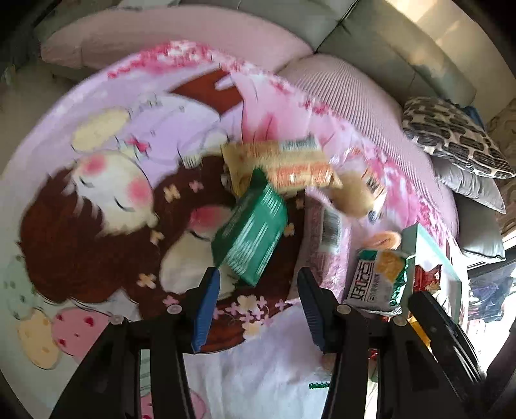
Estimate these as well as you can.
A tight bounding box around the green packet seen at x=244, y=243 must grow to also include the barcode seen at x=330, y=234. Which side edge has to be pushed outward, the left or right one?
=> Right
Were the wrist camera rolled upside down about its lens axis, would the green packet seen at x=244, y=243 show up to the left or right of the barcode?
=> Right
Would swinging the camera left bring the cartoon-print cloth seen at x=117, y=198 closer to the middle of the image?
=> Yes
